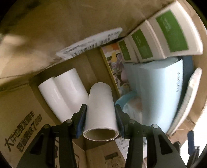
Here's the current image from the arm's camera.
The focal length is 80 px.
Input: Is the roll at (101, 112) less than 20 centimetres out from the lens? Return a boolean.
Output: true
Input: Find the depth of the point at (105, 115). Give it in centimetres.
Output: 8.8 centimetres
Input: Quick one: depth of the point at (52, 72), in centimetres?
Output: 17.6 centimetres
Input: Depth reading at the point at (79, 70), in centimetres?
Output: 18.8 centimetres
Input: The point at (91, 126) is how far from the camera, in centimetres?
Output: 7.7 centimetres
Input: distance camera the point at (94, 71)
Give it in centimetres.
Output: 19.7 centimetres
